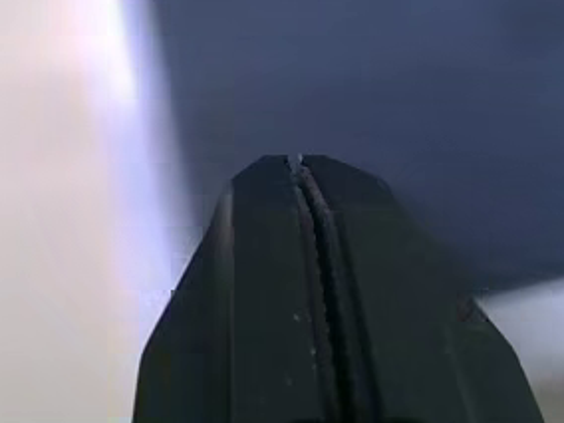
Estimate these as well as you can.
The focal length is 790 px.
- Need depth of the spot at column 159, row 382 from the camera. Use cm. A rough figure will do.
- Around 7 centimetres.
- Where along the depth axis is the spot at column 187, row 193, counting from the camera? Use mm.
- Around 101 millimetres.
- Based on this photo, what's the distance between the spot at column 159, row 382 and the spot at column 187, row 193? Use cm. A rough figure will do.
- Around 4 centimetres.
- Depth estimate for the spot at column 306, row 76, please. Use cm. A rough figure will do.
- Around 10 centimetres.
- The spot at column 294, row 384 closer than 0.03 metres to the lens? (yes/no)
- No.
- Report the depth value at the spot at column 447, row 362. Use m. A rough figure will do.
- Around 0.06 metres.
